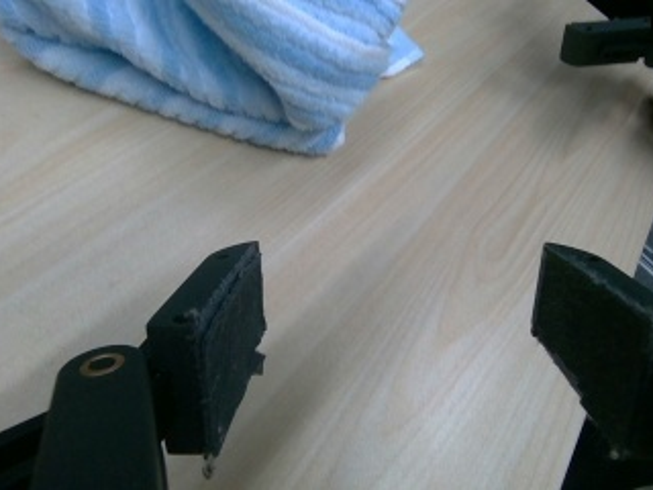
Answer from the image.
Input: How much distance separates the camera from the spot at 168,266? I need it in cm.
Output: 16.2 cm
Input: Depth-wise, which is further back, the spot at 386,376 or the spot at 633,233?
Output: the spot at 633,233
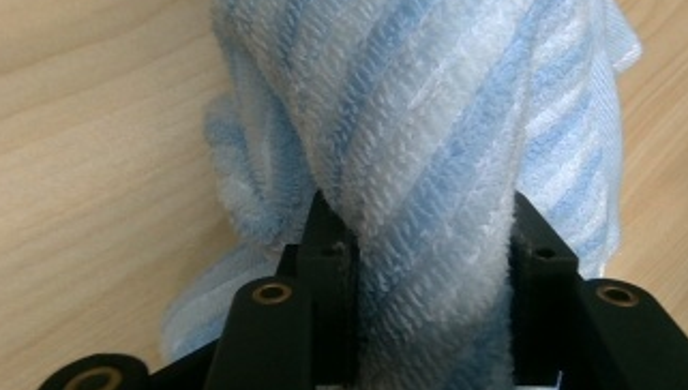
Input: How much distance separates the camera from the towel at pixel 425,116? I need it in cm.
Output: 7.6 cm
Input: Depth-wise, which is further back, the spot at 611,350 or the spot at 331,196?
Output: the spot at 331,196
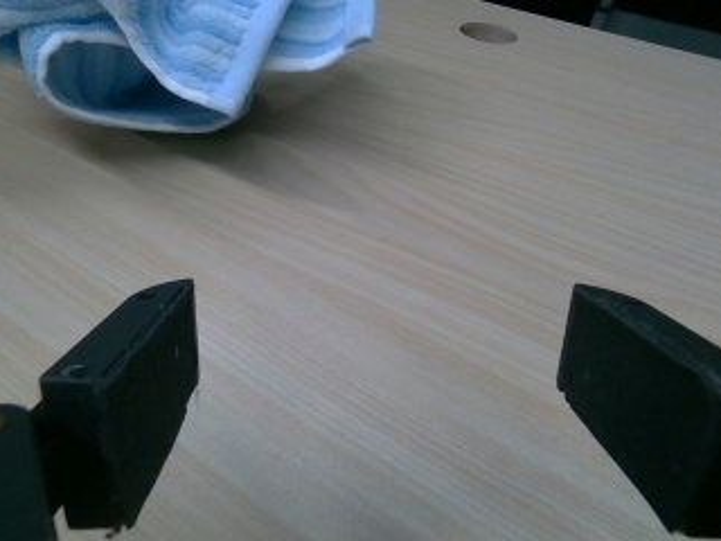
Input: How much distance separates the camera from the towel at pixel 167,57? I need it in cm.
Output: 20.7 cm
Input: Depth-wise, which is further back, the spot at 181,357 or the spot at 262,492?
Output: the spot at 262,492
